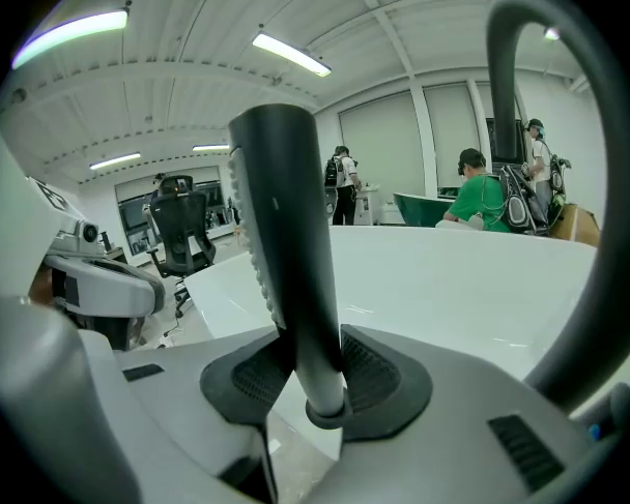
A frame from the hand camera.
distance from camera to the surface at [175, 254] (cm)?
107.7 centimeters

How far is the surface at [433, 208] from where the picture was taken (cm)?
176.0 centimeters

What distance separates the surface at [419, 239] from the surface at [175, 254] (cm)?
167.8 centimeters

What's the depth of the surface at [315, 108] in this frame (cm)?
257.5 centimeters

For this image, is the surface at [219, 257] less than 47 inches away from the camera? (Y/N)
N

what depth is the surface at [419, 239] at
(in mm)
545 millimeters

